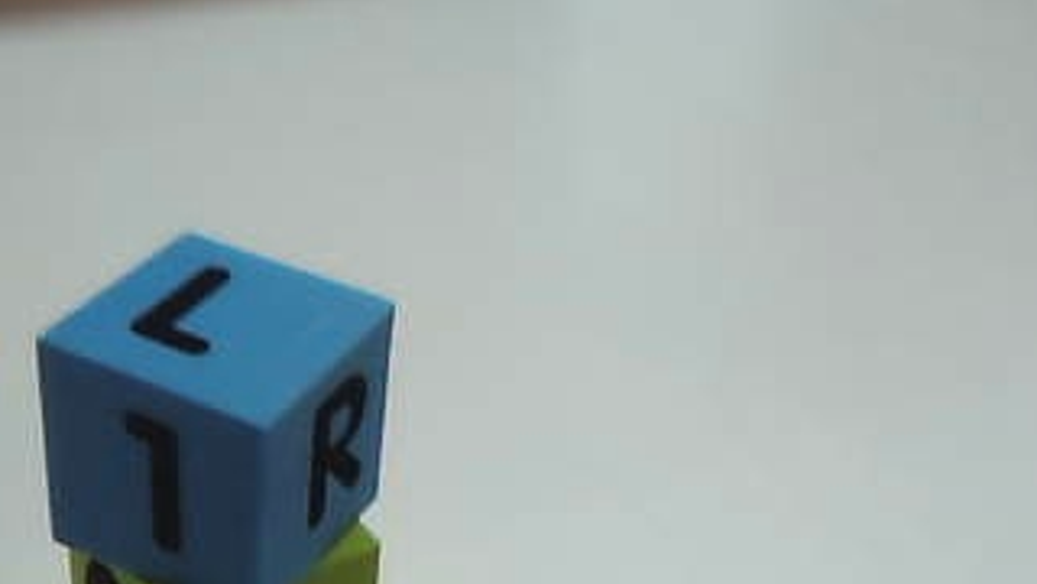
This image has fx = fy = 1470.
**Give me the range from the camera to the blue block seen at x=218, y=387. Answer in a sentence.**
The blue block seen at x=218, y=387 appears at a camera distance of 26.4 cm.

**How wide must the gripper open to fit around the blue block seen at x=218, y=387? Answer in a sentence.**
The real width of the blue block seen at x=218, y=387 is roughly 7.3 cm.

